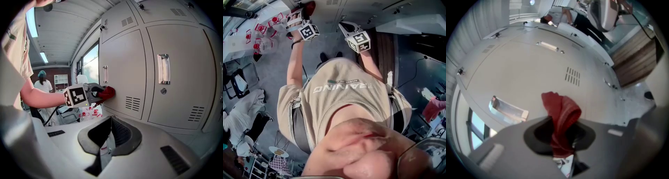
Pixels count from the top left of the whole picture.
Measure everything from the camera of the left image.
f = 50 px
Q1. Compare the slim handle at (104, 74) with the pale locker door at (125, 69): which one is closer to the camera?
A1. The pale locker door.

Q2. Compare point (76, 65) with point (137, 44): which one is closer to the camera?
A2. Point (137, 44).

Q3. Compare point (139, 61) with point (135, 128): which one is closer to the camera?
A3. Point (135, 128).

Q4. Compare point (133, 79) with point (89, 52): which one is closer to the camera?
A4. Point (133, 79).

